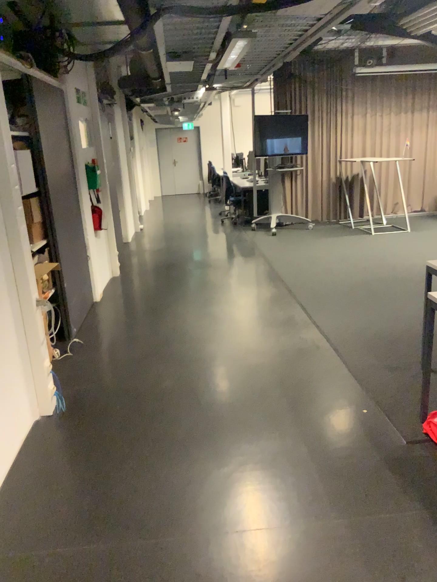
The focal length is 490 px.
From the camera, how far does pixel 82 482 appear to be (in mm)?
2297

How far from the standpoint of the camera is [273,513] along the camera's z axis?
204cm

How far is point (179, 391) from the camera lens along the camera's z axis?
3086 millimetres

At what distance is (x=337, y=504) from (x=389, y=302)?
275 centimetres

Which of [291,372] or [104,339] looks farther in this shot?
[104,339]

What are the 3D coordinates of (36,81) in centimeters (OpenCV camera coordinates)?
(-139, -156, 372)

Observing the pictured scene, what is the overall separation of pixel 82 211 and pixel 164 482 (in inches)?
126

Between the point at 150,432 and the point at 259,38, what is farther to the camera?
the point at 259,38

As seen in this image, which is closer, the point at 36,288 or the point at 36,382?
the point at 36,382

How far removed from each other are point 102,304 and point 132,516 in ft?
9.65

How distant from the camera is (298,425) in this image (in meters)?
2.65

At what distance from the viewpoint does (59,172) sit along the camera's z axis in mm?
3939

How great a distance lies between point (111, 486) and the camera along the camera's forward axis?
2258 millimetres

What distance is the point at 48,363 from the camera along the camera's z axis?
2883 mm

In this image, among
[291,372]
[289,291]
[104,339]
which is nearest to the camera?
[291,372]

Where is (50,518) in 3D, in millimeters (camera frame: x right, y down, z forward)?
(-719, 1005, 2084)

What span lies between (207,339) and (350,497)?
1955 millimetres

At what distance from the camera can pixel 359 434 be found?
253 centimetres

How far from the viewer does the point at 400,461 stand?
7.58ft

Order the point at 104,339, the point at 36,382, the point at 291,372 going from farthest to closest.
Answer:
the point at 104,339, the point at 291,372, the point at 36,382

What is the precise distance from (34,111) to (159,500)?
2.88 meters

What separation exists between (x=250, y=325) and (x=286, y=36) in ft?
7.19

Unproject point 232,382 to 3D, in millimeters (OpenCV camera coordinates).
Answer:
(96, 636, 3170)
